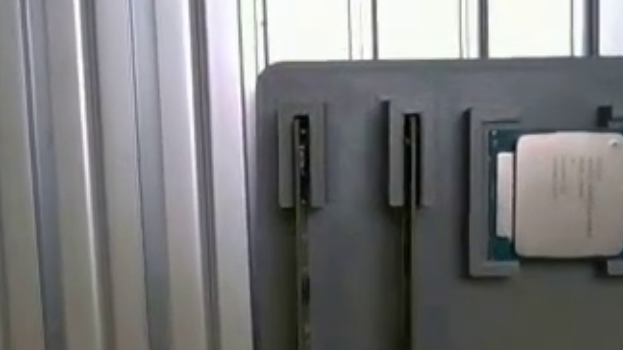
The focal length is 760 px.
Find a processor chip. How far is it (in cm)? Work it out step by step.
Position in the image: (572, 175)
Edge pixels: (573, 133), (573, 256)
Apparent span = 256 - 133 = 123 px
True span ≈ 4.1 cm
Distance = focal length × true span / apparent span = 760 × 4.1 / 123 = 25.3 cm
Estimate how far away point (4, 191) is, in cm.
28.2
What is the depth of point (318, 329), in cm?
27.4
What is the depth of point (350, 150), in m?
0.268
